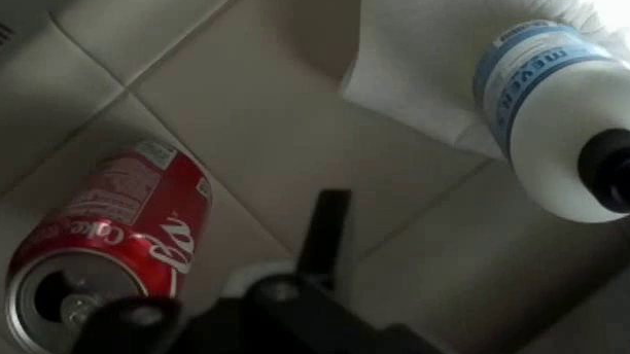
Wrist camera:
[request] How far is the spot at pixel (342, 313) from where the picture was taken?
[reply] 4.4 inches
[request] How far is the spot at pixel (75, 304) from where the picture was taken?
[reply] 12.0 inches
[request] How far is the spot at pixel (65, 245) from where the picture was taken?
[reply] 11.8 inches
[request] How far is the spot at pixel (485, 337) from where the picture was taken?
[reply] 18.0 inches
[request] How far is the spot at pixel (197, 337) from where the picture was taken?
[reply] 4.6 inches
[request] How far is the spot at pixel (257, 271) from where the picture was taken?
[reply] 17.2 inches
